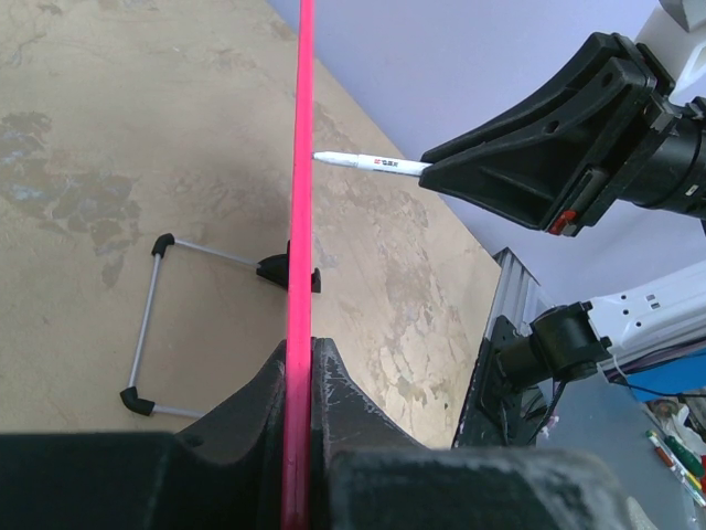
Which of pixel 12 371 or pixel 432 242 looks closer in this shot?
pixel 12 371

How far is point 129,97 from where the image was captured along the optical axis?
1.555 ft

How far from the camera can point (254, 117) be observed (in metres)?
0.60

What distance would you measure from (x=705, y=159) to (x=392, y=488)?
30.4 cm

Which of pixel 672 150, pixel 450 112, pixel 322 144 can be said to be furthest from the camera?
pixel 450 112

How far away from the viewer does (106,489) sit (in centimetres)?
3.1

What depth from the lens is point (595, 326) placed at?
562 millimetres

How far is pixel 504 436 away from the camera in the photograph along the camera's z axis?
58.9 centimetres

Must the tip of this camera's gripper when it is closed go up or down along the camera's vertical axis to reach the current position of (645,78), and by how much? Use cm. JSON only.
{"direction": "up", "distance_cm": 11.7}

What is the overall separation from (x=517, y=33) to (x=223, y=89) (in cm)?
44.9

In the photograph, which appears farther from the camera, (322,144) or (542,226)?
(322,144)

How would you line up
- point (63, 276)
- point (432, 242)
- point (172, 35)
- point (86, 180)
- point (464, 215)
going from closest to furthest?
point (63, 276) → point (86, 180) → point (172, 35) → point (432, 242) → point (464, 215)

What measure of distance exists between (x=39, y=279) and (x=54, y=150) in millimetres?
125

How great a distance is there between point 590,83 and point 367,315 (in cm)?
35.7

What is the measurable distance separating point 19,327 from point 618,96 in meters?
0.38

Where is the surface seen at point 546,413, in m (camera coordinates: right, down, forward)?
(0.264, 0.203, 0.652)

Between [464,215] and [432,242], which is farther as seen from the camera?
[464,215]

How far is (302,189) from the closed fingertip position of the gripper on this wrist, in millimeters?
50

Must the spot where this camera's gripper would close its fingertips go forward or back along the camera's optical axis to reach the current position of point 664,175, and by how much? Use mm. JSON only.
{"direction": "forward", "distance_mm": 117}

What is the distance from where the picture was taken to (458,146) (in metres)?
0.29

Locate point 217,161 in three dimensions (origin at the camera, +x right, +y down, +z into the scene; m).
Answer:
(-0.148, -0.112, 0.513)

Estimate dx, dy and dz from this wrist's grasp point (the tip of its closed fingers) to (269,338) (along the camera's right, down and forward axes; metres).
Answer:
(-0.065, 0.042, 0.292)

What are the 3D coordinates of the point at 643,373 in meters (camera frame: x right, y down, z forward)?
(0.545, 0.204, 0.901)

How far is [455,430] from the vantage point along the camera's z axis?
554 millimetres

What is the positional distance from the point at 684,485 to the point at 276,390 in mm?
1103

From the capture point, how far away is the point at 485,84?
0.77 m

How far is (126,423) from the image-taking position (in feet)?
1.05
